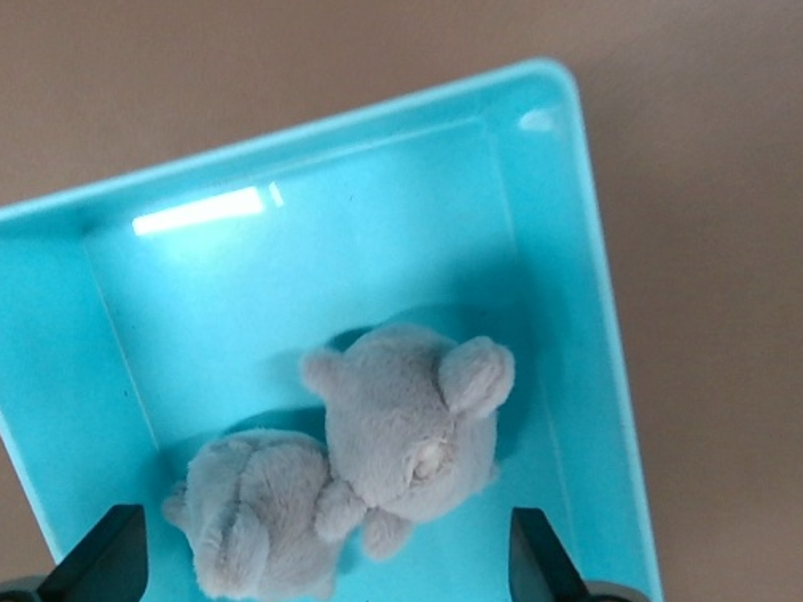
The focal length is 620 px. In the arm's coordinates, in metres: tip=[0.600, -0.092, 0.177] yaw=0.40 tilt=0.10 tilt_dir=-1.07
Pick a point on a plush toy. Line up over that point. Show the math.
Plush toy: at (378, 446)
Going straight down, the gripper lands at: (341, 392)
Offset right in the picture: about 0.016 m
Offset up in the picture: about -0.020 m
Picture right, in the arm's axes = (cos(yaw), sin(yaw)) = (cos(0.40), sin(0.40)) = (0.921, 0.389)
Picture up, in the arm's axes = (-sin(yaw), cos(yaw)) = (-0.389, 0.921)
Move = offset right * picture right + offset up * picture up = 0.016 * (0.921, 0.389) + (-0.020) * (-0.389, 0.921) = (0.023, -0.012) m
Goal = tip + move = (0.600, -0.092) + (0.023, -0.012) = (0.623, -0.104) m
Length of the move = sqrt(0.023^2 + (-0.012)^2) = 0.026 m
Lined up to begin with (within 0.02 m)? 0.026 >= 0.02, so no
